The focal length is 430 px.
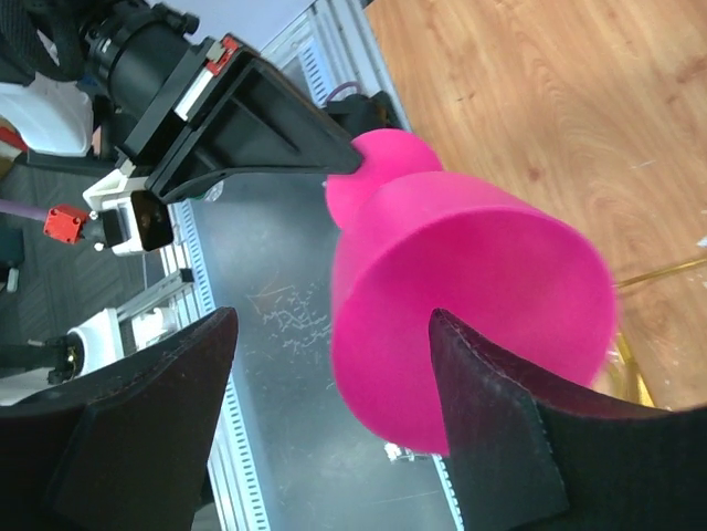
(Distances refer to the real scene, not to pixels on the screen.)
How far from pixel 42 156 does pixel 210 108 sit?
0.997 feet

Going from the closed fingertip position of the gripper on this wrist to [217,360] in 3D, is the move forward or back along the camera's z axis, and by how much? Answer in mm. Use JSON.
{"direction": "back", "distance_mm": 20}

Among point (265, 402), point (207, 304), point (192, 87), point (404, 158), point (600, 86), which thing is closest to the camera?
point (192, 87)

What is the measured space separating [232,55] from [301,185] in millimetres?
472

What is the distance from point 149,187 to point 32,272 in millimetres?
3575

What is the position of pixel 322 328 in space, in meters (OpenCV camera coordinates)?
(-0.043, 0.099, 0.654)

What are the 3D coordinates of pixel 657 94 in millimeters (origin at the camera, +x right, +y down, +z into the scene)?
(311, -170, 429)

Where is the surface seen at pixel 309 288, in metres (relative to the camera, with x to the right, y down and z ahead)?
(-0.063, 0.040, 0.671)

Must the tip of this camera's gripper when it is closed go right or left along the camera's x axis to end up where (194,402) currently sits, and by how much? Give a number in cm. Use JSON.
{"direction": "left", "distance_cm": 3.4}

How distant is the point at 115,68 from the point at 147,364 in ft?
0.687

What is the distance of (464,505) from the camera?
0.108 m

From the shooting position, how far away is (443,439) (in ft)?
0.467

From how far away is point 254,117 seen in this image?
0.785 feet

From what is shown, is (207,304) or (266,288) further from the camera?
(207,304)

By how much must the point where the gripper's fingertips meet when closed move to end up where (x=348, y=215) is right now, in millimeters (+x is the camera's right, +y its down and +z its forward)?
(5, -48, 114)

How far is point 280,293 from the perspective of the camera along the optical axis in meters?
0.706

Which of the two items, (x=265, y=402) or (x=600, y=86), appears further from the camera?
(x=265, y=402)

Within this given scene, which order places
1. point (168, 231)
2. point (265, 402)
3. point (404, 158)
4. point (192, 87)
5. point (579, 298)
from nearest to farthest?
point (579, 298) → point (192, 87) → point (404, 158) → point (168, 231) → point (265, 402)

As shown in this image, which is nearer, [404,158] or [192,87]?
[192,87]

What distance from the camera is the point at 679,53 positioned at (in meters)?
0.420

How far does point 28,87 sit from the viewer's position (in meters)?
0.302

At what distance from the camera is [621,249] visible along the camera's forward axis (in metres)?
0.443

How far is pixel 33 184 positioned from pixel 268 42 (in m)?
3.071

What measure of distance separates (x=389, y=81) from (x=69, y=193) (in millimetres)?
2731

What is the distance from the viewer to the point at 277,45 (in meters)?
0.727

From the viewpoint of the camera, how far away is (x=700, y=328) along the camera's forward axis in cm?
40.5

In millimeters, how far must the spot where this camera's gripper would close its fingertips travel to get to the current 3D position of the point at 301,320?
540
